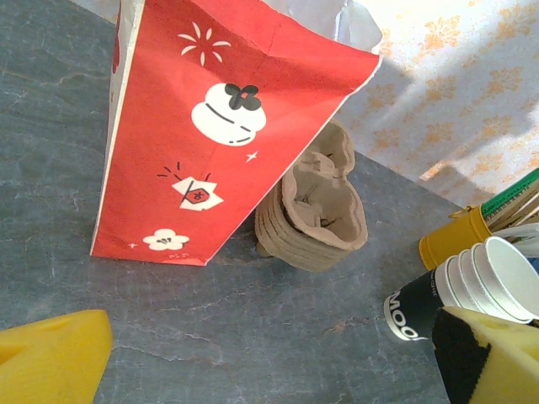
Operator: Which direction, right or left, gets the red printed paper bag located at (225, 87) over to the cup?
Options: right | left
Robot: right
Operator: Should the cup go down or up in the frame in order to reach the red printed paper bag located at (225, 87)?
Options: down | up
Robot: up
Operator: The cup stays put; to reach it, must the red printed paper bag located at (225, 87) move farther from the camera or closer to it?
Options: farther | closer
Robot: farther
